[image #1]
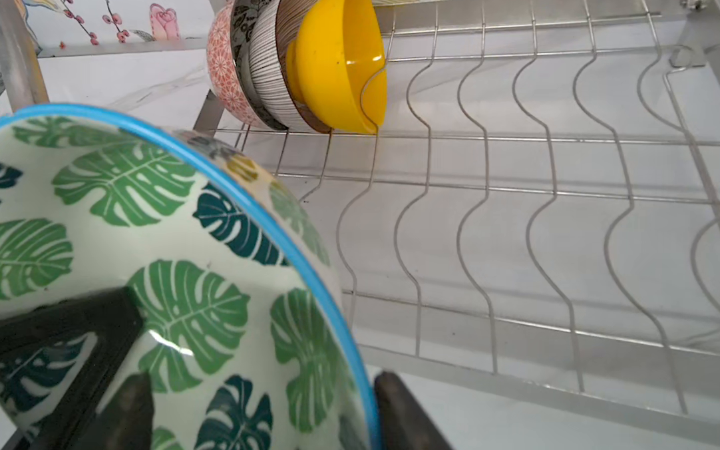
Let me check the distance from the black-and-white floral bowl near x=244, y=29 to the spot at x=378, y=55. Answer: 12.5 cm.
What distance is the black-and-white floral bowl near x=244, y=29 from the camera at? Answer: 31.7 cm.
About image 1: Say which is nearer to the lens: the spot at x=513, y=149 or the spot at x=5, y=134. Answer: The spot at x=5, y=134.
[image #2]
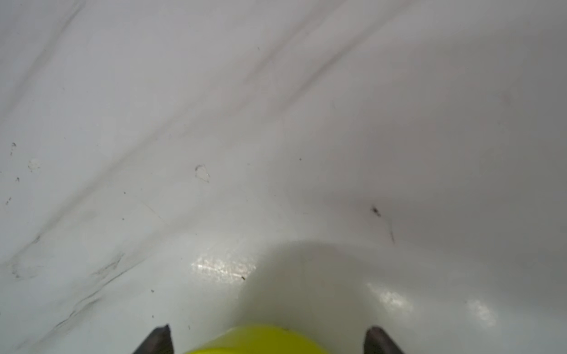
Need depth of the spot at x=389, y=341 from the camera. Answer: 8.7 cm.
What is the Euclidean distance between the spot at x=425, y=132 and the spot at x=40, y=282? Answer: 26.5 cm.
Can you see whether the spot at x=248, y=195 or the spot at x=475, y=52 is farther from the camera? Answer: The spot at x=248, y=195.
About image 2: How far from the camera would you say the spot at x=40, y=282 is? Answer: 21.1 cm.
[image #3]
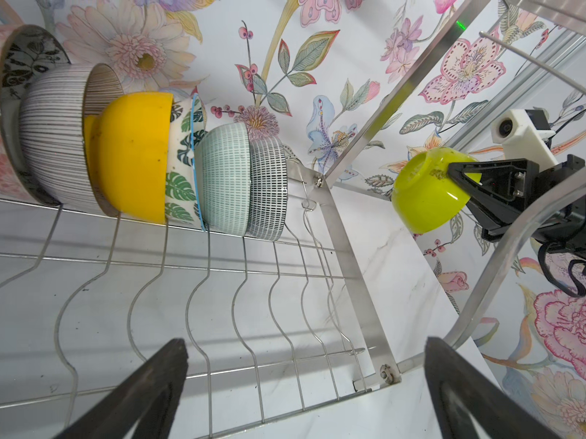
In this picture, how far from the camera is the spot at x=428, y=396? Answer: 33.5 cm.
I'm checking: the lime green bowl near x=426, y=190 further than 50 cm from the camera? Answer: No.
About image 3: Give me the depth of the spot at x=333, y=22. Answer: 35.4 cm.
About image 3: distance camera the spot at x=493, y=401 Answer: 6.2 cm.
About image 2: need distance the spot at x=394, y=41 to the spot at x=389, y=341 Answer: 11.0 cm.
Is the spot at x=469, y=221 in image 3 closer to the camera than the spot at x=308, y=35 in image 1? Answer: No.
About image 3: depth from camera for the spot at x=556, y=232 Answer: 22.3 cm.
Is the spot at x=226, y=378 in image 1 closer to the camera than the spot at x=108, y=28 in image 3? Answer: Yes.
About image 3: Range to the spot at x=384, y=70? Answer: 43.0 cm.
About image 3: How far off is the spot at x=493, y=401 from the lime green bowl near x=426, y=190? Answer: 23.5 cm.
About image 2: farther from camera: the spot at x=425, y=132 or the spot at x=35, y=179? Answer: The spot at x=35, y=179.
